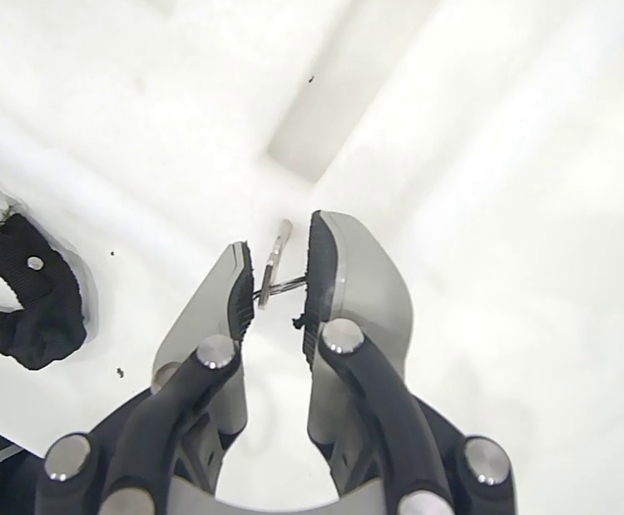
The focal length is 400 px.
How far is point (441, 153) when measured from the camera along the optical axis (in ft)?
0.455

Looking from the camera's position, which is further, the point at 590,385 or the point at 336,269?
the point at 590,385

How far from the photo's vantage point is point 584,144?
155 mm

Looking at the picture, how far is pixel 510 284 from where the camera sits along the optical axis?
182 mm

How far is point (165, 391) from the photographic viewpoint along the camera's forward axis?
0.078 m

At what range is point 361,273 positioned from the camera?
9.7cm

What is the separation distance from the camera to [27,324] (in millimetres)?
210

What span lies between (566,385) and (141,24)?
244 millimetres

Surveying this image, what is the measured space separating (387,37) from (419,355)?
0.489 ft

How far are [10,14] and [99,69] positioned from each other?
39 millimetres

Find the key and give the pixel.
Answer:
(275, 259)

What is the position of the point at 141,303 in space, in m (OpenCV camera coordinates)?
(-0.098, 0.026, 0.219)

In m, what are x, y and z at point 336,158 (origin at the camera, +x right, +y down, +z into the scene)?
(0.007, -0.035, 0.139)

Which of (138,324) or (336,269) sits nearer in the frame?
(336,269)

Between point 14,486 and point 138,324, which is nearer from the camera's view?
point 138,324

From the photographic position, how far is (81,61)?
0.133 meters

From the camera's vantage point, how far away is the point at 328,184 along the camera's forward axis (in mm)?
145

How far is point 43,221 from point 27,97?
88 millimetres
